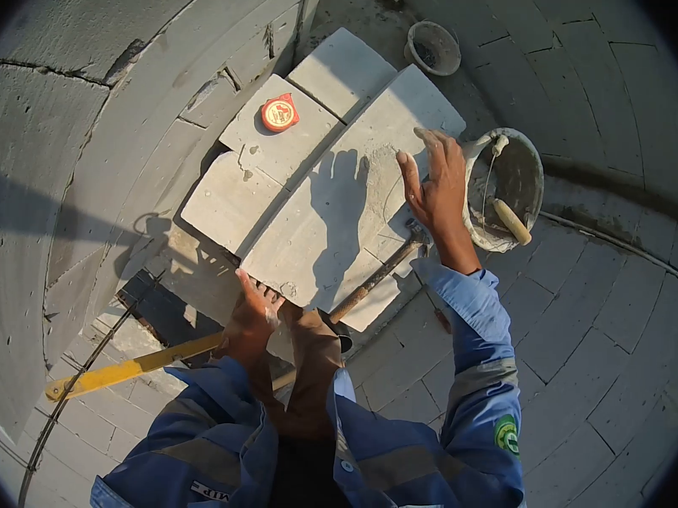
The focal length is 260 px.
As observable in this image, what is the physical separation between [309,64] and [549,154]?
1.157 meters

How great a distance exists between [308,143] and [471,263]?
1.362 feet

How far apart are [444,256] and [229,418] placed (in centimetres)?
41.8

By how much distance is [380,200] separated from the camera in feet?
1.795

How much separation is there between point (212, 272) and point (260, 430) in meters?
0.934

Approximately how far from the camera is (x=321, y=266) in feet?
1.876

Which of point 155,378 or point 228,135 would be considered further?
point 155,378

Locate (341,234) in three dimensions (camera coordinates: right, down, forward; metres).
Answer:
(0.005, -0.042, 0.554)

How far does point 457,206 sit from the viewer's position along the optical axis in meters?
0.337

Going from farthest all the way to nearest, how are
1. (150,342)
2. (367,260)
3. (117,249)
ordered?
(150,342) → (367,260) → (117,249)

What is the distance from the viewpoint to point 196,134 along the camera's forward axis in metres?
0.480

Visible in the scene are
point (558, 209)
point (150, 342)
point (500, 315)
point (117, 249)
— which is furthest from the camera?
point (150, 342)

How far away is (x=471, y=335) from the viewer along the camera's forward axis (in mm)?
313

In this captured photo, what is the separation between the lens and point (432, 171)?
0.313 metres

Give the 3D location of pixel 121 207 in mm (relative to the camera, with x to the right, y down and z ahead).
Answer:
(-390, -87, 339)

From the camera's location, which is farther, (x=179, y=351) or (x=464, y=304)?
(x=179, y=351)

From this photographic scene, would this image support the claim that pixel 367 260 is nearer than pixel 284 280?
No

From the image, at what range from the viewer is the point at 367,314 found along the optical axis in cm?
72.9

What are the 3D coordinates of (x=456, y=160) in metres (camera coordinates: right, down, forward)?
(0.164, -0.130, 0.320)

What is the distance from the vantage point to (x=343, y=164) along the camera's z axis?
50.3 cm

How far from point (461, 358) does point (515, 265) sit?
81.4cm

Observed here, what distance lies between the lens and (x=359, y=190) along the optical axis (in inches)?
20.80

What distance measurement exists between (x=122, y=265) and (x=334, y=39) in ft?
2.611
